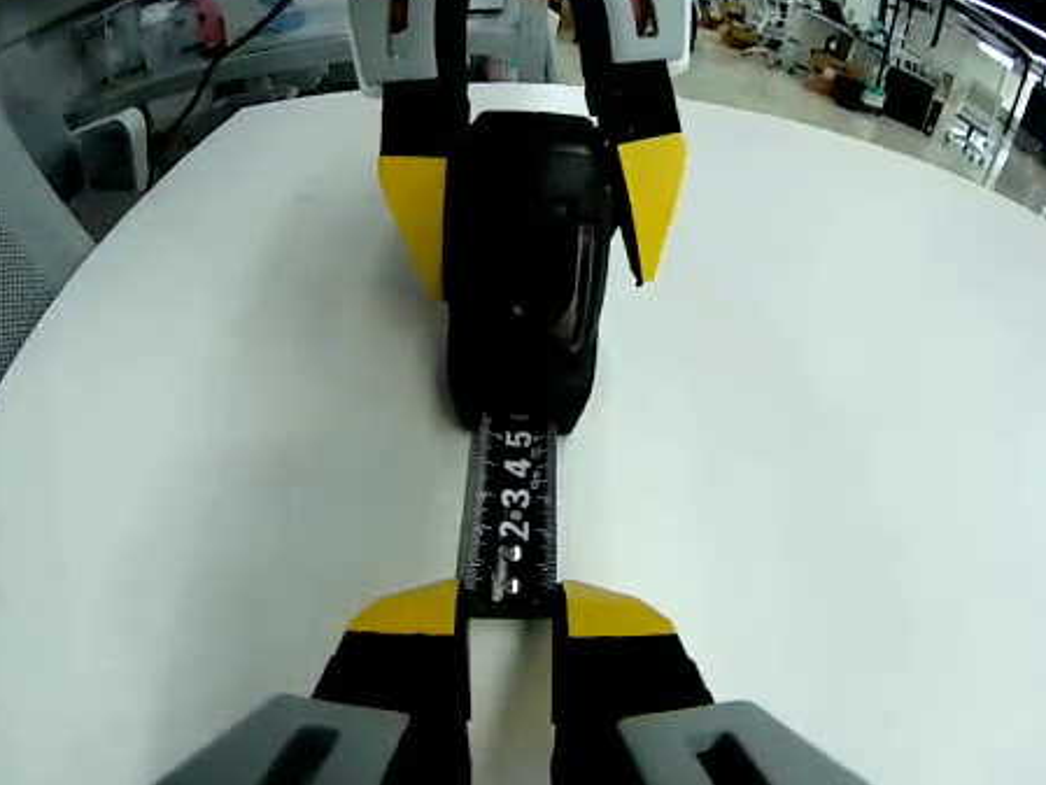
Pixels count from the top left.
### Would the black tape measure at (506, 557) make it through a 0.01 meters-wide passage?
Nope

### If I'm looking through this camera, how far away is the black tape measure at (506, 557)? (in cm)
12.1

